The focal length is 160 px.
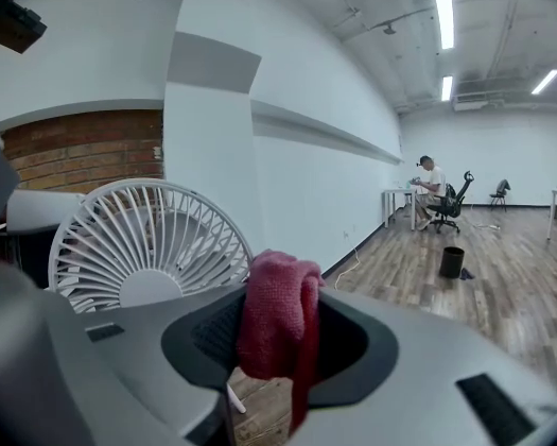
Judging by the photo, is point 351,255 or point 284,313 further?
point 351,255

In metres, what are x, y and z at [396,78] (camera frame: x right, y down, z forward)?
(2.436, -2.922, 2.022)

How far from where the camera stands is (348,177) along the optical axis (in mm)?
1730

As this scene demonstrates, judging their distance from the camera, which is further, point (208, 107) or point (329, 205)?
point (329, 205)

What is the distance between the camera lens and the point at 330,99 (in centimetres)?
117.9

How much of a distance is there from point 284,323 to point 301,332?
0.011 metres

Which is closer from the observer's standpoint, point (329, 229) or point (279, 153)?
point (279, 153)

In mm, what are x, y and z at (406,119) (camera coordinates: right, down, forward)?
(3587, -2796, 3134)

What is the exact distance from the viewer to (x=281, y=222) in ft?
3.727

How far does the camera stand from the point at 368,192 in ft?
7.085

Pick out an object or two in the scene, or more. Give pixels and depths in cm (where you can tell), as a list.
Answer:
- fan [148, 243]
- bin [451, 261]
- cloth [277, 322]: 7.6 cm

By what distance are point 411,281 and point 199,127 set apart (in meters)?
1.954

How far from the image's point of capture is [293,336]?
75mm

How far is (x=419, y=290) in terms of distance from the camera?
108.1 centimetres

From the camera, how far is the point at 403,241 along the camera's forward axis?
201.5 cm

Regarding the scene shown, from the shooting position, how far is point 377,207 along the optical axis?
2.440m

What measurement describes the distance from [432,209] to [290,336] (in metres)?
3.276

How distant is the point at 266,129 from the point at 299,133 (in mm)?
340
